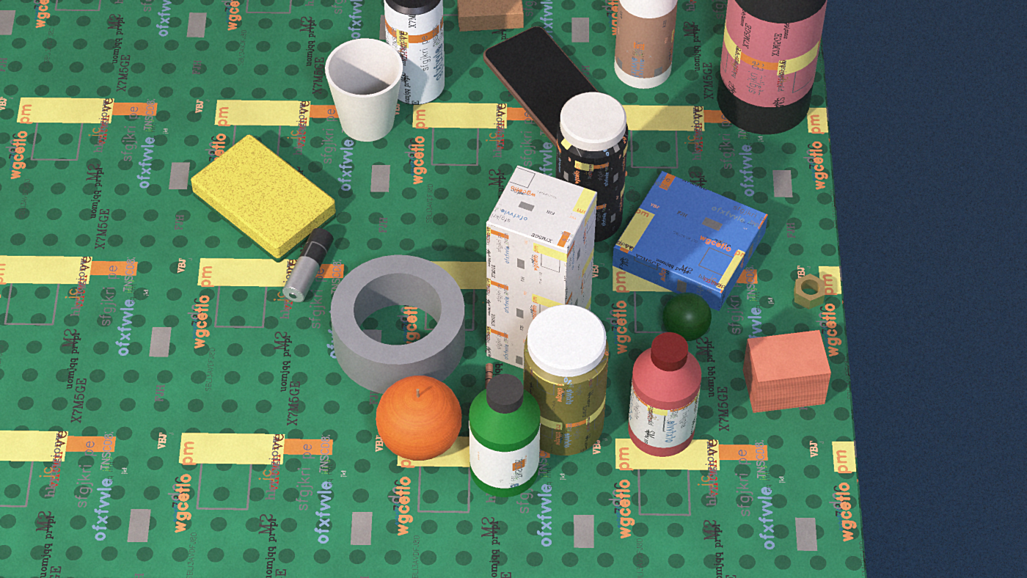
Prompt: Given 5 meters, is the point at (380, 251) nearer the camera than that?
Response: yes

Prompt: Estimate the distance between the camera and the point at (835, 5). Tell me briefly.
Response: Somewhere near 3.42 meters.

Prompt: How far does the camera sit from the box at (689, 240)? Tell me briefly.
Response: The camera is 2.17 meters from the box at (689, 240).

